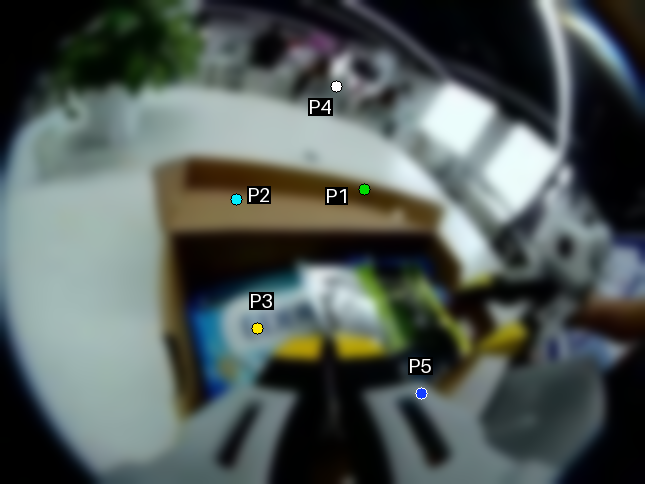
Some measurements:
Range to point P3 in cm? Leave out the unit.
14.1
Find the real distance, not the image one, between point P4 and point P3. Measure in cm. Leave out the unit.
275.9
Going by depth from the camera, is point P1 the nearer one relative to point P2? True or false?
false
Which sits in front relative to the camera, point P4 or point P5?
point P5
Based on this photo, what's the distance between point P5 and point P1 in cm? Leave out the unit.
34.3
